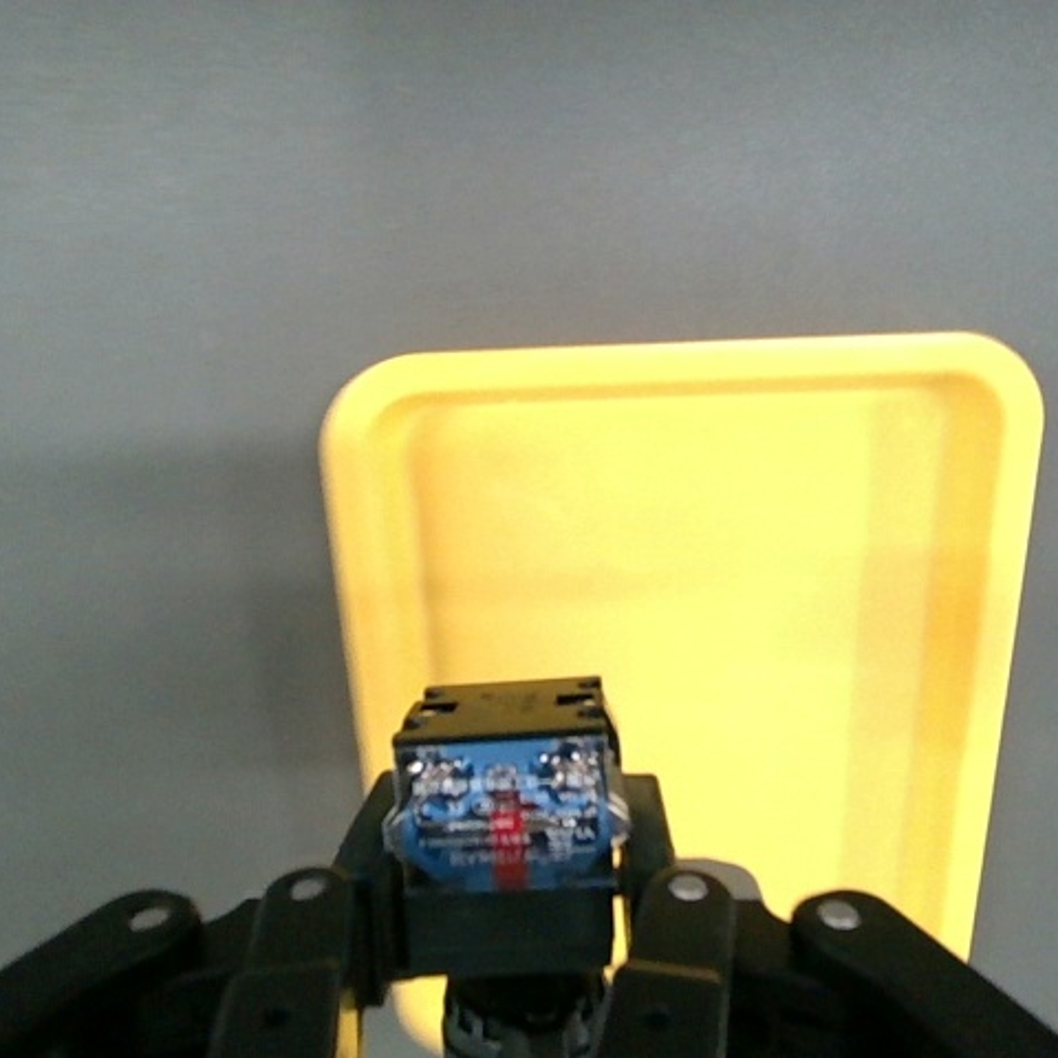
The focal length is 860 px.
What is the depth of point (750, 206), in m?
0.317
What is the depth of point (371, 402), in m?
0.308
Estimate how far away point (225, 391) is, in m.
0.338
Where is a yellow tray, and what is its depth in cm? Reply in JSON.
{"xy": [768, 534], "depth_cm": 35.5}
